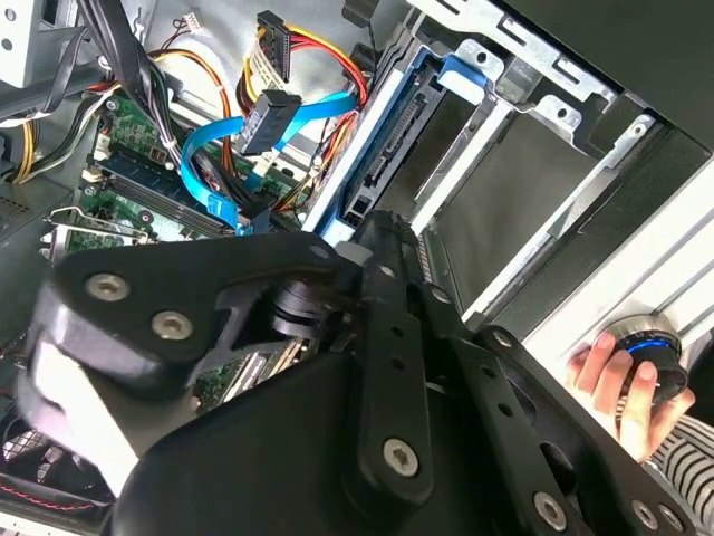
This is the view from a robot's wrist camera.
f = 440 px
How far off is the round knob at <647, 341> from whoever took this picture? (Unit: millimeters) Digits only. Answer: 383
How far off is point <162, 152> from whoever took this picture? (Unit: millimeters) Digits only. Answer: 309
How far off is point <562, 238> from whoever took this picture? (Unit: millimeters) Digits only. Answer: 169
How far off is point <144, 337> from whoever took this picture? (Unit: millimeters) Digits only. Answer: 66
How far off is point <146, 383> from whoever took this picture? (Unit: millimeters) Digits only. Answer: 66
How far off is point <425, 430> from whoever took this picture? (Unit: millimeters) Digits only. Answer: 70
